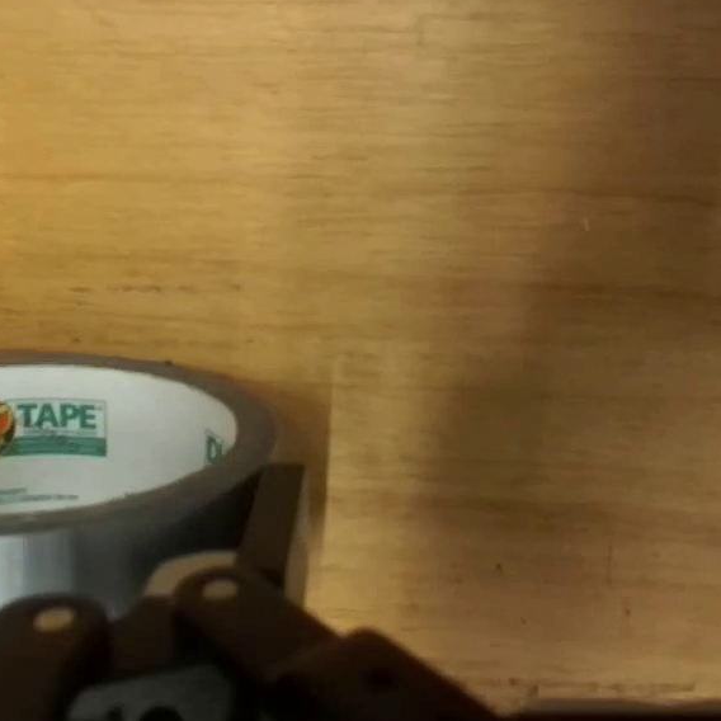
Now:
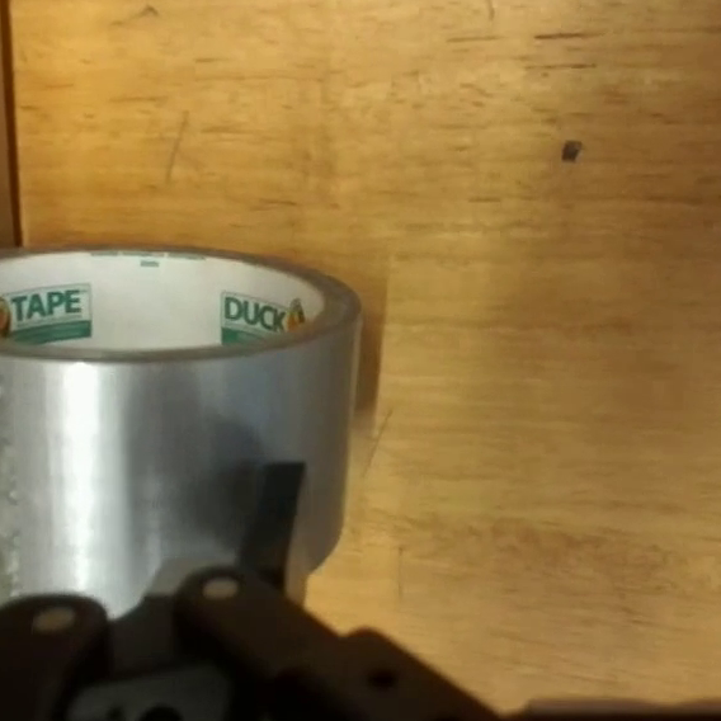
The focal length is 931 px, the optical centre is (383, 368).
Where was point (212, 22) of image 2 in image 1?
out of view
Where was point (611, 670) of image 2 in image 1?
out of view
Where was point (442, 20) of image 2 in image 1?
out of view
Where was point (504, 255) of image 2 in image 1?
out of view
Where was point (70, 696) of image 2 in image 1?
on the gripper
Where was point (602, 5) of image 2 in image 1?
out of view
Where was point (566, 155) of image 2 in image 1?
out of view
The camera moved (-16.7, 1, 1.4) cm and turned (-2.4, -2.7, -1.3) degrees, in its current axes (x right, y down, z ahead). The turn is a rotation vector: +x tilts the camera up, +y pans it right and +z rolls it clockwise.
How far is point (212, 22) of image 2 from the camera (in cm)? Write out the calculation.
Match in image 1: out of view, so can't triangulate
Depth ≈ 20.9 cm
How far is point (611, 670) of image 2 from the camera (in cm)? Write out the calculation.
Match in image 1: out of view, so can't triangulate
Depth ≈ 24.3 cm
